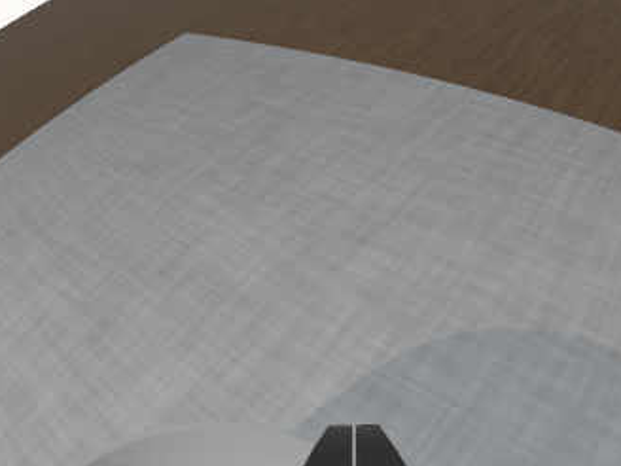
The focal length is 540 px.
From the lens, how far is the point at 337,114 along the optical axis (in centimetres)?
41.7

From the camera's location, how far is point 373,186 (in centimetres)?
34.6

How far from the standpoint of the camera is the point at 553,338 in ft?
0.790

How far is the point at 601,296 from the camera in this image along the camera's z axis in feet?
0.823

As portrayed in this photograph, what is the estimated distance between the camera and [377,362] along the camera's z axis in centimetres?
25.3

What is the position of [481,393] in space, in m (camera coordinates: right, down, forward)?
(0.077, 0.072, 0.230)

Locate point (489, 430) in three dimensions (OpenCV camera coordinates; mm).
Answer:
(77, 86, 216)

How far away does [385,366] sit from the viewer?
0.822 feet

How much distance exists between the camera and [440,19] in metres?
2.007

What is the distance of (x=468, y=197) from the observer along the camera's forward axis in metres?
0.322

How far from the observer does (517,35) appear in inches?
71.66

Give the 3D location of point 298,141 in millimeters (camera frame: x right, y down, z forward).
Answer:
(-9, -68, 400)
